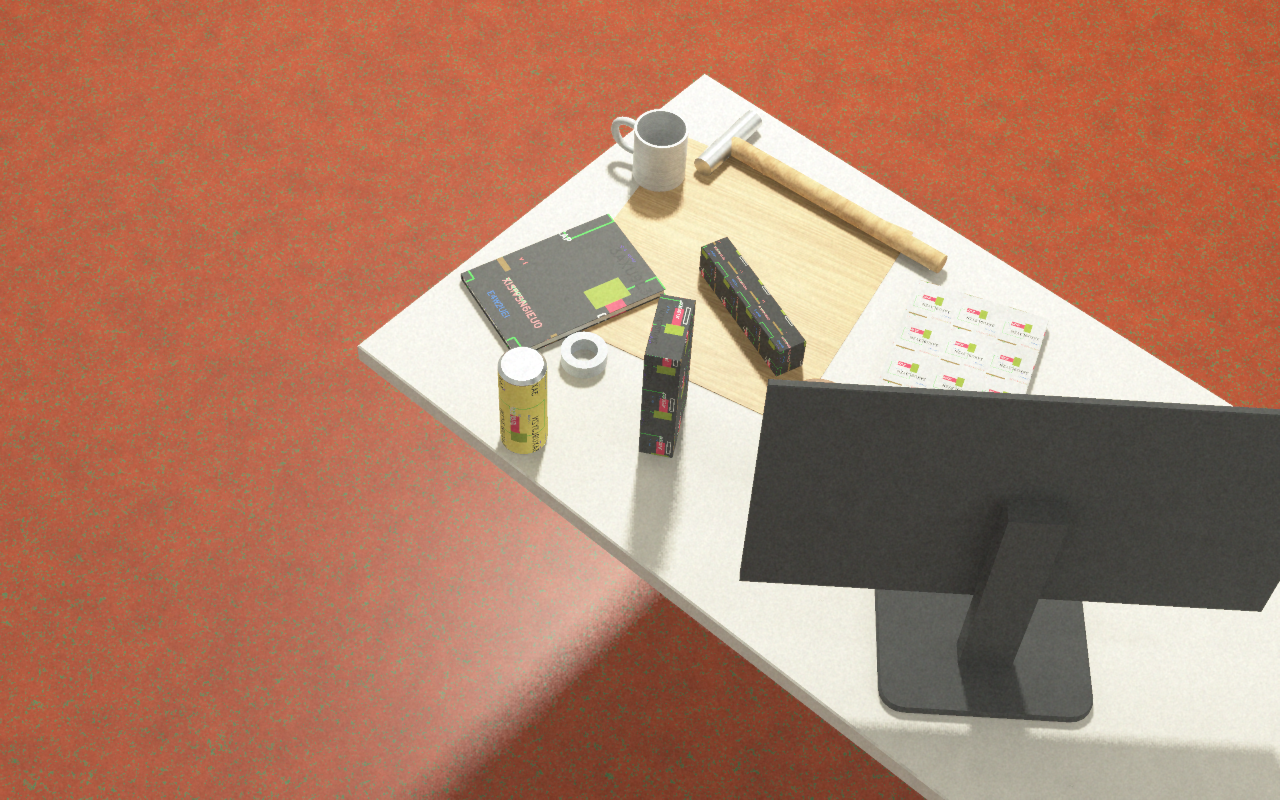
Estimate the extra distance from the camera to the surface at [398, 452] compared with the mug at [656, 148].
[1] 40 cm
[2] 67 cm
2

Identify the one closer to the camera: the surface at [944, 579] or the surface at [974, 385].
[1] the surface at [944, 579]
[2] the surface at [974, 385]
1

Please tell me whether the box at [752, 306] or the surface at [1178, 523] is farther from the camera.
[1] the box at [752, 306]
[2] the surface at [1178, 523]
1

